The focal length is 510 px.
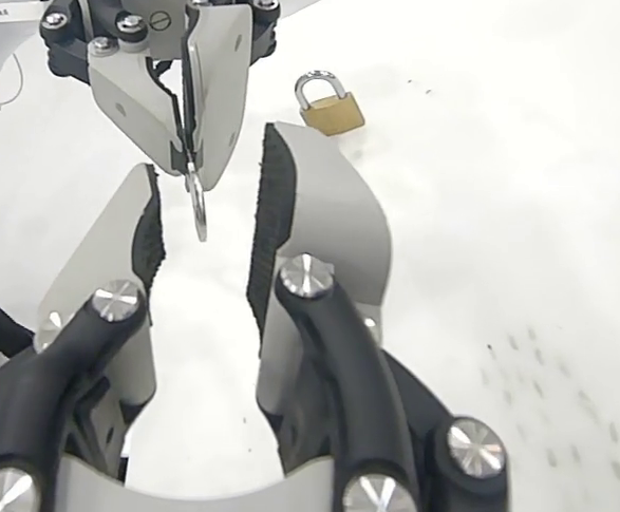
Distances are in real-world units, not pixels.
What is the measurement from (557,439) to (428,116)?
0.775 ft

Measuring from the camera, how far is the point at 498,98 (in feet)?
1.29

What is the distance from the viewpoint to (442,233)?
34.5 centimetres

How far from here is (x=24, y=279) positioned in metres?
1.72

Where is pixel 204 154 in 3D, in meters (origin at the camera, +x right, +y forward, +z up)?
(-0.029, 0.146, 0.029)

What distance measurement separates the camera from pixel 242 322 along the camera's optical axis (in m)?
0.36

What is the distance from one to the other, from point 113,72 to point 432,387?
22.5cm

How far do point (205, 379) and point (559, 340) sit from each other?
19.9 cm

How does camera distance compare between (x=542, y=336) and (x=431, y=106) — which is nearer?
(x=542, y=336)

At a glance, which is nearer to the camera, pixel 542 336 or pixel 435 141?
pixel 542 336

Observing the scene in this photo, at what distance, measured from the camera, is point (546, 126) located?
0.36 m

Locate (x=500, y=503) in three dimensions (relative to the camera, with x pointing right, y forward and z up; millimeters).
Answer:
(23, 76, -31)

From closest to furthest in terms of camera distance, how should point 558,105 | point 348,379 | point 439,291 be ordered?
point 348,379 → point 439,291 → point 558,105

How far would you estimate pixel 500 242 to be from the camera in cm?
32.7

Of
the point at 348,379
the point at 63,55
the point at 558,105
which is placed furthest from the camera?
the point at 558,105

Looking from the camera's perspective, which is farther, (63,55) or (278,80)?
(278,80)

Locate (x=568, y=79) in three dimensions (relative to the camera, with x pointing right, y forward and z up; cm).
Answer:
(17.5, 37.9, 12.1)

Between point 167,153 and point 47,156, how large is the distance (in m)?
2.42

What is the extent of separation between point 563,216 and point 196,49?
250 millimetres

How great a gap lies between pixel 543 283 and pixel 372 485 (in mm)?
261

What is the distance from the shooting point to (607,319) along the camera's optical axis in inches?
11.17

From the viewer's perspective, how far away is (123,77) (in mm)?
147

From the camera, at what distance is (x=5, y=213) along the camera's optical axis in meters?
2.04
